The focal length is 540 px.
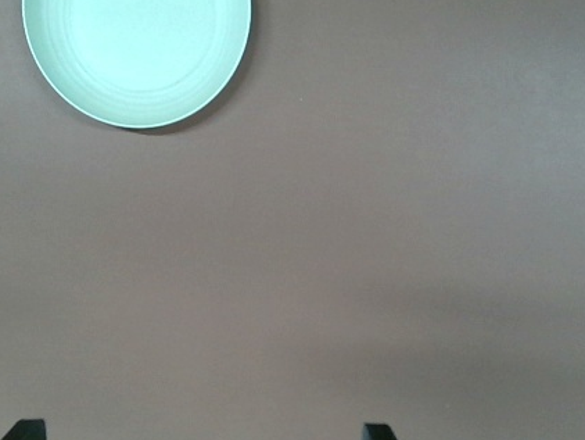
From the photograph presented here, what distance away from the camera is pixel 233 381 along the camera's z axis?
0.604 metres

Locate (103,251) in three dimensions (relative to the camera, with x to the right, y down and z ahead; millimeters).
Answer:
(-210, 35, 578)

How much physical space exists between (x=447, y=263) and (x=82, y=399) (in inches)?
17.43

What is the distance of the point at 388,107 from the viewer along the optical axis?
574mm

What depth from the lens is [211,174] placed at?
57.2 centimetres

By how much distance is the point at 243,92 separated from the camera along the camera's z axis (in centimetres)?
56.3

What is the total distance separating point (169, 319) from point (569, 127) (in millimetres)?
473

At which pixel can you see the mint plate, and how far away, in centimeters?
(137, 13), 54.2 centimeters

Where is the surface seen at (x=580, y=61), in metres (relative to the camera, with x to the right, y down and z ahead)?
(0.292, -0.161, 0.577)

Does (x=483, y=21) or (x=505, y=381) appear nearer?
(x=483, y=21)

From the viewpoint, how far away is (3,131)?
556 millimetres

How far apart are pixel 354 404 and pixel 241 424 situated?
13.1 cm

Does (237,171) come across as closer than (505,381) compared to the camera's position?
Yes

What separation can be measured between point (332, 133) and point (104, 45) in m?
0.253

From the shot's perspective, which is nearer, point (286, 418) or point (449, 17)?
point (449, 17)

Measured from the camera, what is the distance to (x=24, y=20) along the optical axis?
51.6 centimetres

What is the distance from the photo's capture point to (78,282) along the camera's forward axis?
581 mm

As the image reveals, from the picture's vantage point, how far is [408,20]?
563mm
